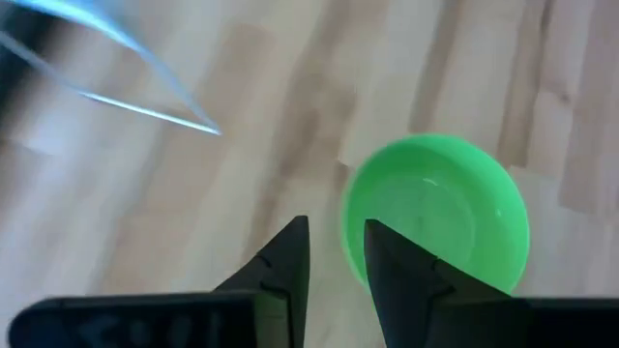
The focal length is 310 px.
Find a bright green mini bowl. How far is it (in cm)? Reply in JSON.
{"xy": [430, 187], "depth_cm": 24.4}
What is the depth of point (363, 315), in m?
0.226
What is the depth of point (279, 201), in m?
0.244
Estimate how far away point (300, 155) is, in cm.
25.2
